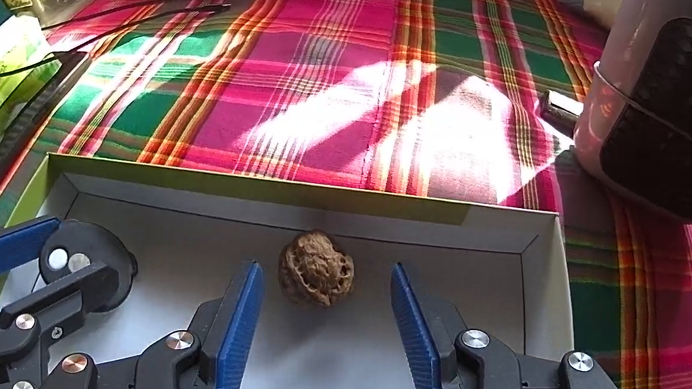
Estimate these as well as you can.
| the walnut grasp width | 3 cm |
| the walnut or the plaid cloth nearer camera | The walnut |
